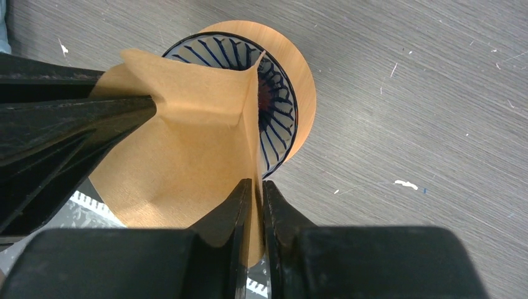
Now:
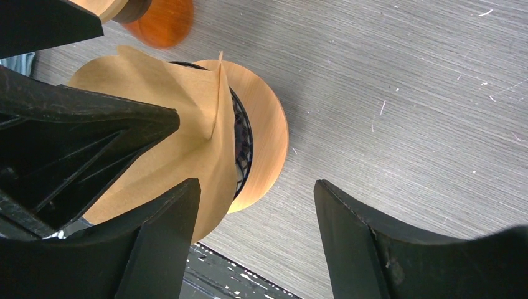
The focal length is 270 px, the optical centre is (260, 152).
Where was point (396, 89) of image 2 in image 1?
[410, 52]
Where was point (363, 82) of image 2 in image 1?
[378, 43]
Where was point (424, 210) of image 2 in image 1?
[417, 167]
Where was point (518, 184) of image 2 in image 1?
[502, 146]
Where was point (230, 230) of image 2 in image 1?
hidden
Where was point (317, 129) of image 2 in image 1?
[328, 89]
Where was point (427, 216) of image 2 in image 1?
[419, 172]
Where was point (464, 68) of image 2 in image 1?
[478, 33]
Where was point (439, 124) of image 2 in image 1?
[444, 89]
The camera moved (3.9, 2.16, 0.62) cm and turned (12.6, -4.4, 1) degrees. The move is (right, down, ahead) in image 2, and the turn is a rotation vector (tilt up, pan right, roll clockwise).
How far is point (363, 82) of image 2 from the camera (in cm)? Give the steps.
Same point in image 1: (378, 43)
Lens distortion: small
Without the rotation = (378, 43) rotated by (-12.6, 4.4, -1) degrees = (394, 103)
Disparity in x = 394 - 363 = 31 px
Pixels from centre = 394 - 260 = 134 px
Depth = (focal length * move right - pixels from centre * move ahead) / disparity = (270 * 3.9 - 134 * 0.62) / 31 = (1053 - 83.08) / 31 = 969.92 / 31 = 31.3 cm
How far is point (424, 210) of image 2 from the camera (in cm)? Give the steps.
Same point in image 1: (417, 167)
Lens distortion: small
Without the rotation = (417, 167) rotated by (-12.6, 4.4, -1) degrees = (454, 227)
Disparity in x = 454 - 424 = 30 px
Pixels from centre = 454 - 260 = 194 px
Depth = (focal length * move right - pixels from centre * move ahead) / disparity = (270 * 3.9 - 194 * 0.62) / 30 = (1053 - 120.28) / 30 = 932.72 / 30 = 31.1 cm
